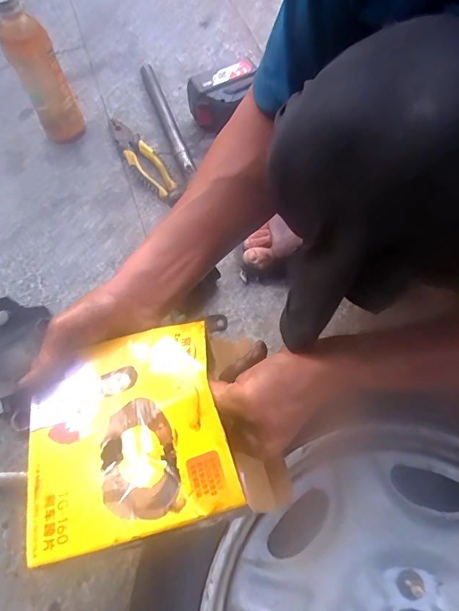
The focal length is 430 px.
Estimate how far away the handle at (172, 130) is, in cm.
69.3
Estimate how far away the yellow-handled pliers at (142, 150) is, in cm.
66.7
